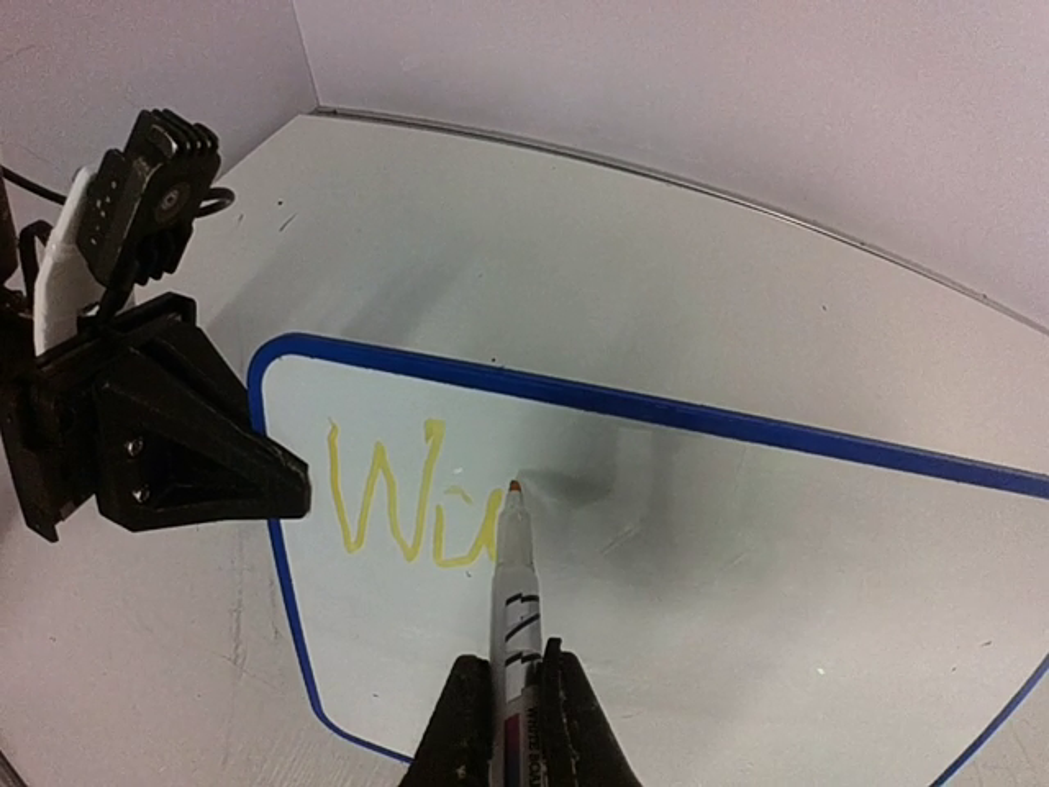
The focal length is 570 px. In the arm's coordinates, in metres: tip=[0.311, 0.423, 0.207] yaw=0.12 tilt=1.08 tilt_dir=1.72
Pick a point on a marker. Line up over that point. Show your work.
Marker: at (518, 766)
Where the gripper would land: (540, 720)
Gap right in the image ≈ 0.000 m
Gap up in the image ≈ -0.016 m
Image right, in the arm's axes = (cos(yaw), sin(yaw)) = (cos(0.12), sin(0.12)) = (0.993, 0.120)
Image up, in the arm's axes = (-sin(yaw), cos(yaw)) = (-0.120, 0.993)
Move = gap right × image right + gap up × image up = 0.000 × (0.993, 0.120) + (-0.016) × (-0.120, 0.993) = (0.002, -0.016) m
Goal = tip + move = (0.311, 0.423) + (0.002, -0.016) = (0.313, 0.407) m
Distance to move = √(0.002² + (-0.016)²) = 0.016 m
Already lined up (within 0.02 m)? 0.016 < 0.02, so yes
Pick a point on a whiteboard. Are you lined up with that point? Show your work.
Whiteboard: at (744, 591)
Where the gripper would land: (540, 720)
Gap right in the image ≈ 0.063 m
Gap up in the image ≈ 0.027 m
Image right, in the arm's axes = (cos(yaw), sin(yaw)) = (cos(0.12), sin(0.12)) = (0.993, 0.120)
Image up, in the arm's axes = (-sin(yaw), cos(yaw)) = (-0.120, 0.993)
Move = gap right × image right + gap up × image up = 0.063 × (0.993, 0.120) + 0.027 × (-0.120, 0.993) = (0.059, 0.034) m
Goal = tip + move = (0.311, 0.423) + (0.059, 0.034) = (0.370, 0.457) m
Distance to move = √(0.059² + 0.034²) = 0.068 m
Lined up (within 0.02 m)? 0.068 ≥ 0.02, so no
